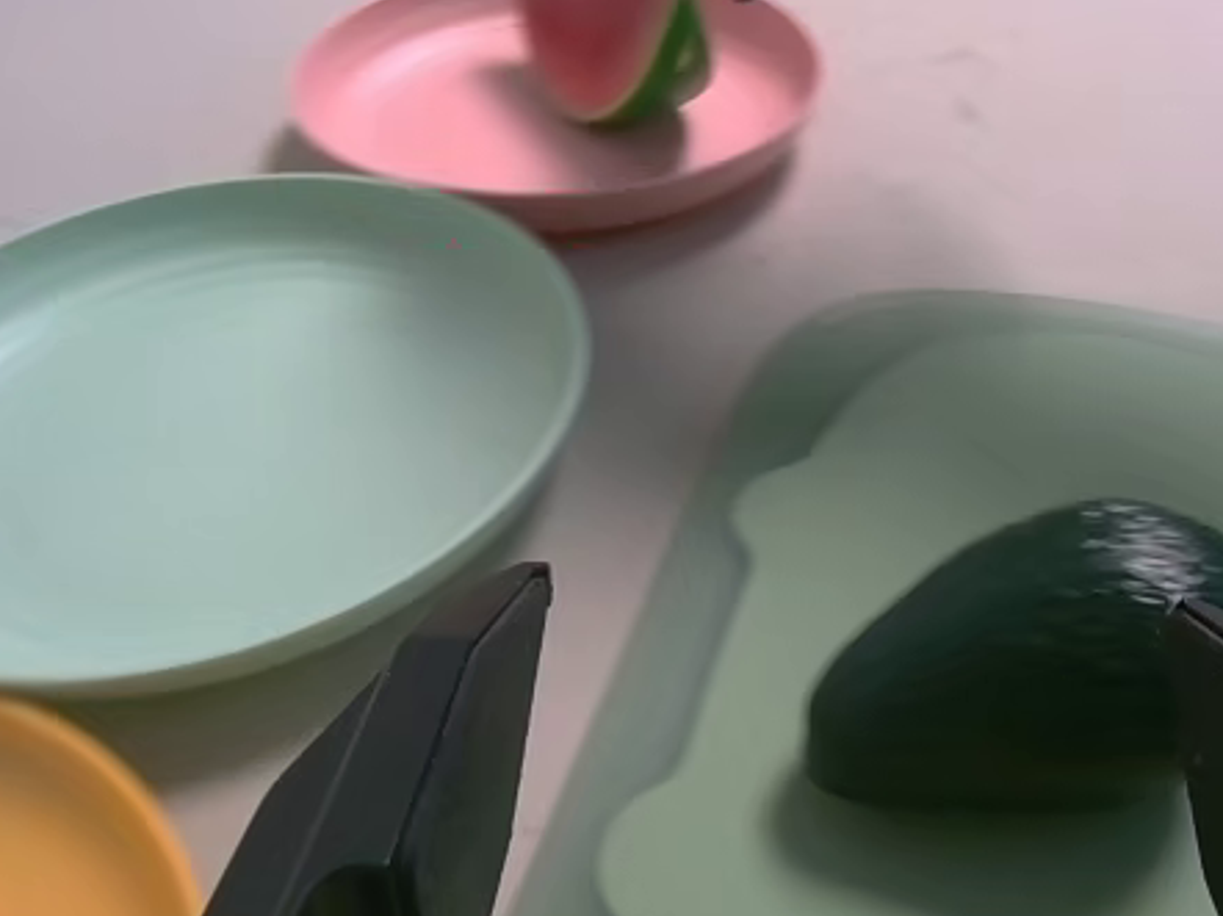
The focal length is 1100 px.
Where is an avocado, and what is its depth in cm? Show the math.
Position in the image: (1044, 657)
Edges: (1041, 513), (1041, 809)
Size in pixels = 809 - 513 = 296 px
Real size ~ 5.7 cm
Depth = focal length * real size / size in pixels = 1100 * 5.7 / 296 = 21.2 cm
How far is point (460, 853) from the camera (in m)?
0.094
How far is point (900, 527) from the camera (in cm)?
29.0
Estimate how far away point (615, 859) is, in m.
0.226
